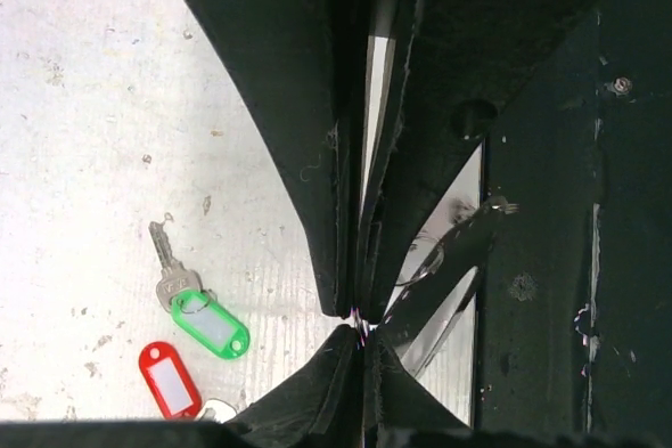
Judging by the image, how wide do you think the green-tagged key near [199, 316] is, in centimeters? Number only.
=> 2.3
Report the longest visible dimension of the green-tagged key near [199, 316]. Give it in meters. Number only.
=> 0.050
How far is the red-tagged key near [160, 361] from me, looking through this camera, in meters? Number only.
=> 0.276
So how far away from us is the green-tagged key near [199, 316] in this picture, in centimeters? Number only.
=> 27.7
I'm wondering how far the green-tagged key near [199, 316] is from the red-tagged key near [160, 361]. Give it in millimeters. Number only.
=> 34
